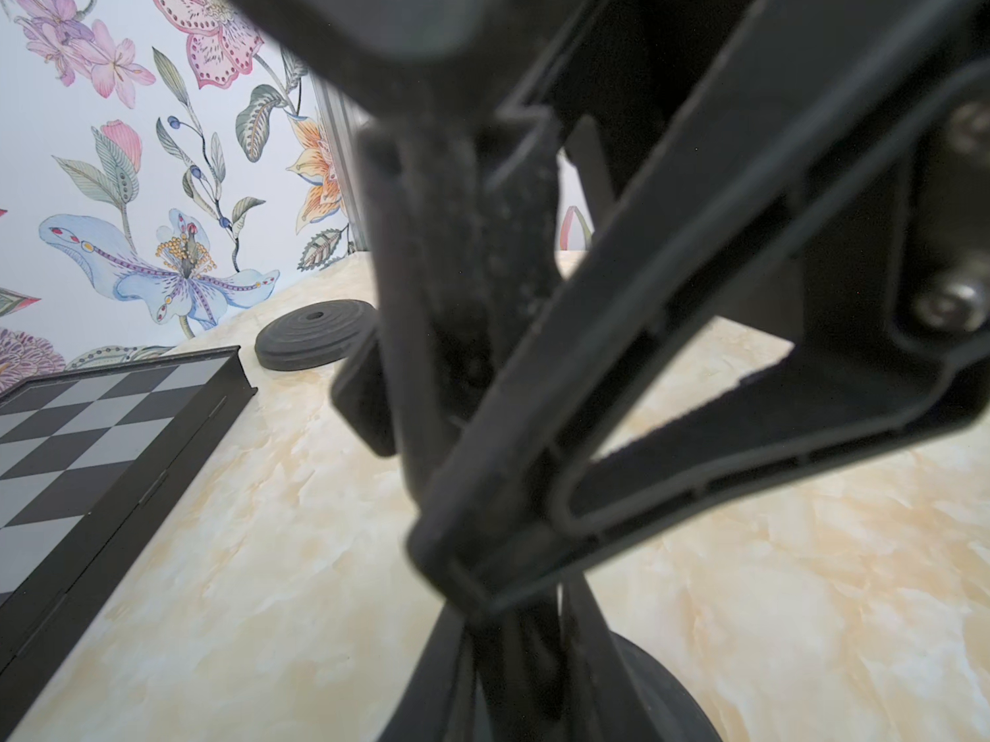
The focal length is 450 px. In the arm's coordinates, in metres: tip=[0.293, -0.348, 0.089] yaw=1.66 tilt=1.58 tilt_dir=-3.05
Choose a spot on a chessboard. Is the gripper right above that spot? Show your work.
Chessboard: pixel (32, 455)
Spot straight below the gripper: below the image
Error right in the image ≈ -0.275 m
Error up in the image ≈ 0.129 m
Image right, in the arm's axes = (cos(yaw), sin(yaw)) = (cos(1.66), sin(1.66)) = (-0.089, 0.996)
Image up, in the arm's axes = (-sin(yaw), cos(yaw)) = (-0.996, -0.089)
Move = error right * image right + error up * image up = -0.275 * (-0.089, 0.996) + 0.129 * (-0.996, -0.089) = (-0.104, -0.285) m
New position = tip + move = (0.293, -0.348) + (-0.104, -0.285) = (0.189, -0.633) m
Length of the move = sqrt((-0.104)^2 + (-0.285)^2) = 0.303 m
Lined up (within 0.02 m)? 0.303 >= 0.02, so no
